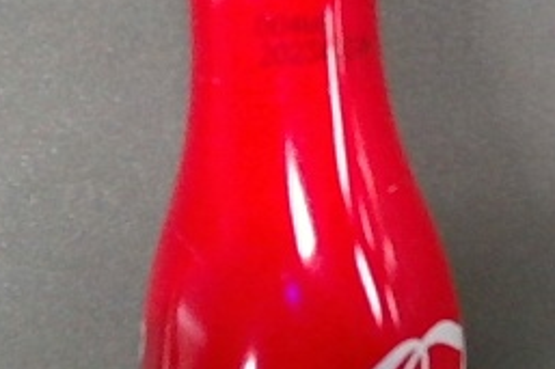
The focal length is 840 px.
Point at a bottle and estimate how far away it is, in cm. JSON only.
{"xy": [303, 346], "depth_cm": 10.8}
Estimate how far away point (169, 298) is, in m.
0.115
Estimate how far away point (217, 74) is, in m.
0.113
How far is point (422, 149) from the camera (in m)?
0.152
